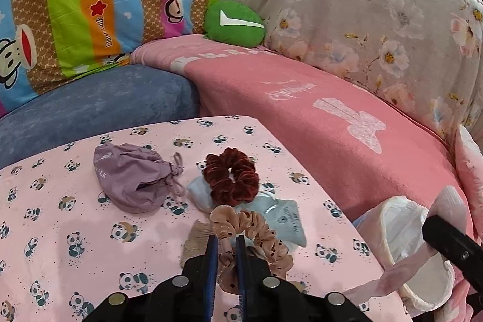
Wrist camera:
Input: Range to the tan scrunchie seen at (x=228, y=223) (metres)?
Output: around 0.150 metres
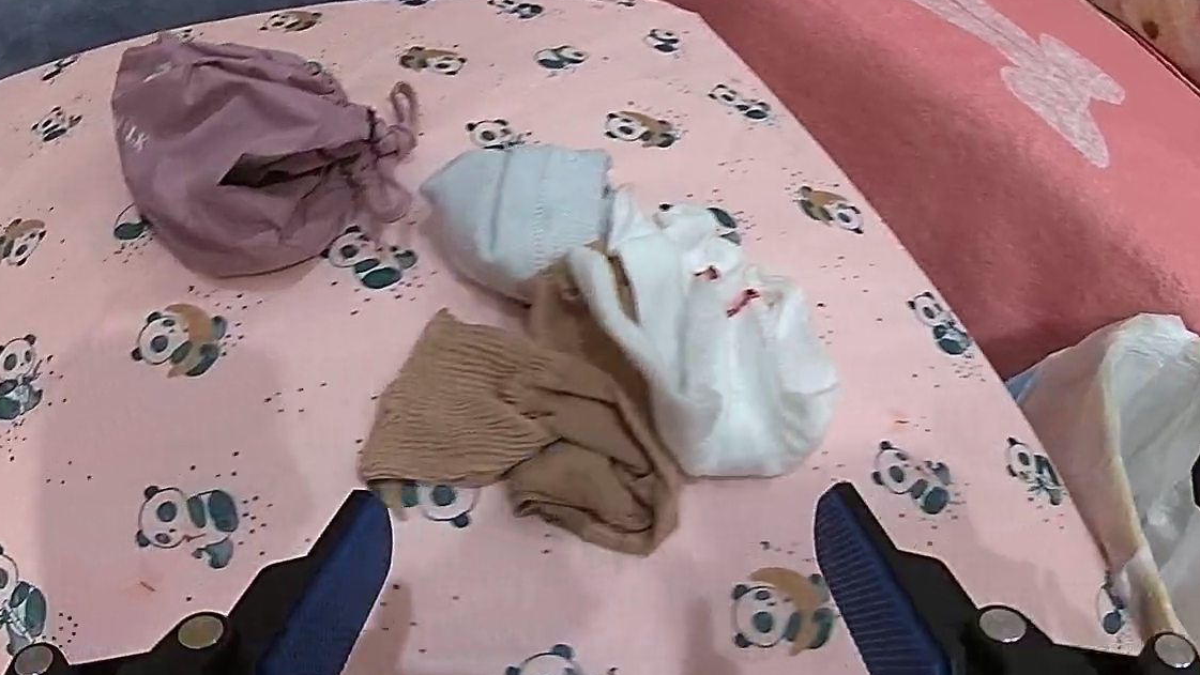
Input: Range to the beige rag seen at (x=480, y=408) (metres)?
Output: around 0.193 metres
